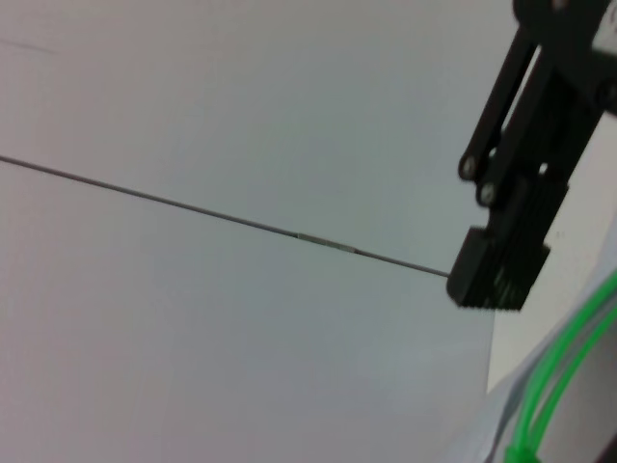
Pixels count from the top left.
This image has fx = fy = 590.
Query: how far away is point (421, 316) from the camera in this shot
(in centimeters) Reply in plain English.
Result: It's about 43.2 cm away.
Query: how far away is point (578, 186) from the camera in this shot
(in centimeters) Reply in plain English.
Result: It's about 38.1 cm away.
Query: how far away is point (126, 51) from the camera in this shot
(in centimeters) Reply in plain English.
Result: It's about 44.5 cm away.
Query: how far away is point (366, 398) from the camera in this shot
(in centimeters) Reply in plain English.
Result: It's about 41.2 cm away.
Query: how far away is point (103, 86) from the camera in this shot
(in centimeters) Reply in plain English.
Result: It's about 43.7 cm away.
